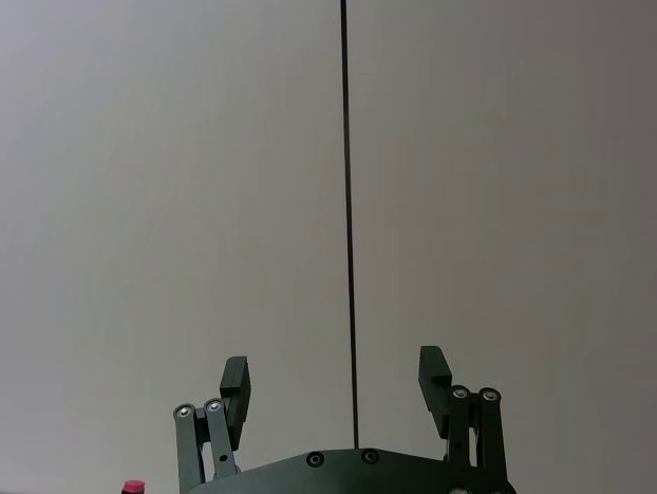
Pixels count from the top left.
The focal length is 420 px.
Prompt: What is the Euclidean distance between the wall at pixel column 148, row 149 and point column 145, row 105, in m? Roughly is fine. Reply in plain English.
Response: I get 0.04 m.

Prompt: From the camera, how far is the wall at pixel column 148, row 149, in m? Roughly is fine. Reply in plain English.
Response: The camera is 0.36 m from the wall at pixel column 148, row 149.

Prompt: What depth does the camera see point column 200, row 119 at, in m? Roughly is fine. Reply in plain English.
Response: Roughly 0.34 m.

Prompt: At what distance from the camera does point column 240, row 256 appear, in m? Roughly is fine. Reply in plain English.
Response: Close to 0.36 m.

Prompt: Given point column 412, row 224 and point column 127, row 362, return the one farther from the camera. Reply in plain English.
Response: My answer is point column 127, row 362.

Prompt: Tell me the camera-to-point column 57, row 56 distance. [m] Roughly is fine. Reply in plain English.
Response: It's about 0.35 m away.

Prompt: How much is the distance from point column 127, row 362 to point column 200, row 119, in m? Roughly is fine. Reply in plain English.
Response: roughly 0.25 m

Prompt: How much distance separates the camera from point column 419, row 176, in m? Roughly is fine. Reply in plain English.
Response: About 0.32 m from the camera.

